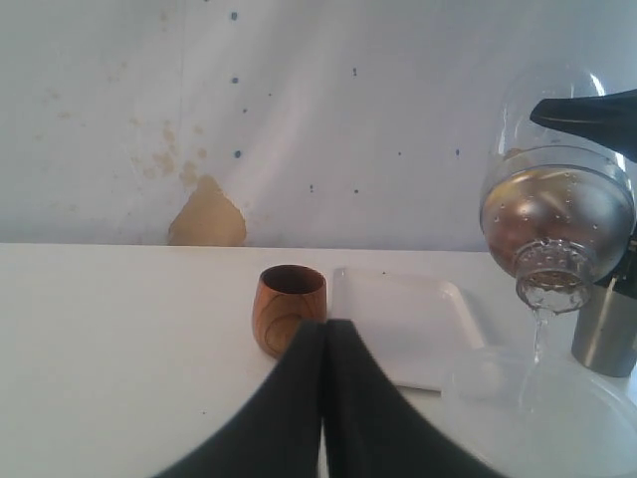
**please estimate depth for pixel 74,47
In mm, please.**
About 535mm.

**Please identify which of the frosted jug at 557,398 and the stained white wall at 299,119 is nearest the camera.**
The frosted jug.

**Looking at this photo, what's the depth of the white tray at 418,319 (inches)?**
About 20in.

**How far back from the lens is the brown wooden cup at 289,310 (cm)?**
About 40cm.

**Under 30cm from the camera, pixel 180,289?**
No.

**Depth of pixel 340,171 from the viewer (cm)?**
About 64cm.

